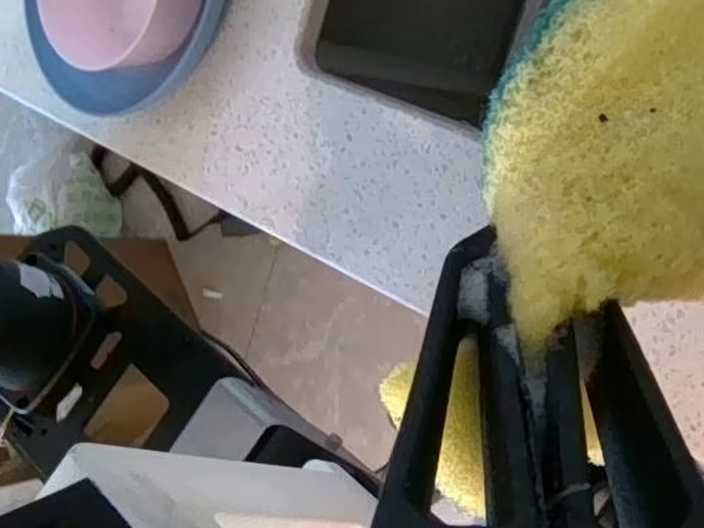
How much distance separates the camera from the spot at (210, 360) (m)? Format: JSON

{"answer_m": 0.626}

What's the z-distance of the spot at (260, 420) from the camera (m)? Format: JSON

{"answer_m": 0.584}

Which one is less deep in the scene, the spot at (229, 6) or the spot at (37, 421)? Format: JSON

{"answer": "spot at (229, 6)"}

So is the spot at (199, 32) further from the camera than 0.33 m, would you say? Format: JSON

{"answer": true}

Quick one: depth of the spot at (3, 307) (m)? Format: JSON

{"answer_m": 0.610}

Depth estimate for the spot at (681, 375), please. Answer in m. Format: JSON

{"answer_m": 0.400}

